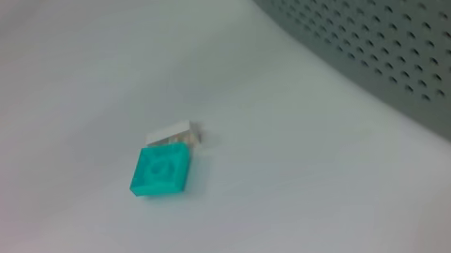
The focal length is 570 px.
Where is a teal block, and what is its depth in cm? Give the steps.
Position in the image: (161, 167)
Edge pixels: (135, 169), (187, 169)
Size in the image = 187 - 135 = 52 px
True size: about 3.4 cm
Depth = focal length * true size / size in the image = 570 * 3.4 / 52 = 37.3 cm
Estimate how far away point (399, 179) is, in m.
0.29
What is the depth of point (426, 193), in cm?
28.1
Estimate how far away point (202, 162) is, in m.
0.35
